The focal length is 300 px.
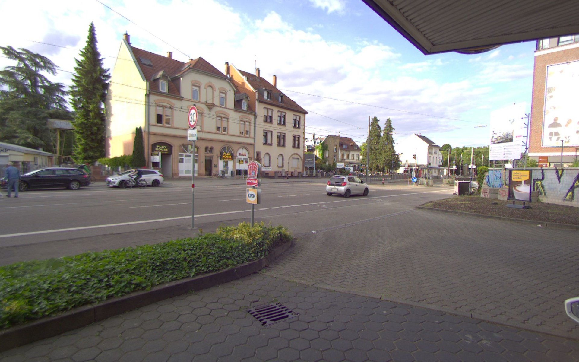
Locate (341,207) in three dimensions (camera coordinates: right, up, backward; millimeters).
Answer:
(2278, -1089, -13680)

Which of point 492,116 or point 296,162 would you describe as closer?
point 492,116

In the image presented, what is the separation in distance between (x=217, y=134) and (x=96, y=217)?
31.1 metres

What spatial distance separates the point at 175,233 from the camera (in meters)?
7.58

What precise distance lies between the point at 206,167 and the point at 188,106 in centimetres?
3170

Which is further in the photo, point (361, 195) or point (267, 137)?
point (267, 137)

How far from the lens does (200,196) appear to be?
51.5 ft

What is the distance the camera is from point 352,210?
12.6 m

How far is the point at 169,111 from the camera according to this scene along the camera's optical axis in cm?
3467

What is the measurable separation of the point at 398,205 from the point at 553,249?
340 inches

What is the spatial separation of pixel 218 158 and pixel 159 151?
814cm

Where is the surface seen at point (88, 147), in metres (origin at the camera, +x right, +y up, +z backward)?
(-27.12, 4.51, -39.66)

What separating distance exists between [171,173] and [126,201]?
2287 centimetres

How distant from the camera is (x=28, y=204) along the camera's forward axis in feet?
38.2

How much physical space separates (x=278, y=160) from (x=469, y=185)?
3066 cm

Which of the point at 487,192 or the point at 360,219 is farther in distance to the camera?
the point at 487,192

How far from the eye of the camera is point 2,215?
9.30m

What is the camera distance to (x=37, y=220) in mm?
8754

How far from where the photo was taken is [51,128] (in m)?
60.8

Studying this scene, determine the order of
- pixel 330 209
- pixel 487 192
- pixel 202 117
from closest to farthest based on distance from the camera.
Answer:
pixel 330 209
pixel 487 192
pixel 202 117

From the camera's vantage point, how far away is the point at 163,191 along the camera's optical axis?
18687 millimetres

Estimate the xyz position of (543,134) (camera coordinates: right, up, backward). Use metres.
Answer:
(27.28, 5.01, -32.19)

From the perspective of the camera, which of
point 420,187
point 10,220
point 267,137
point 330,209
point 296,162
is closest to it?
point 10,220
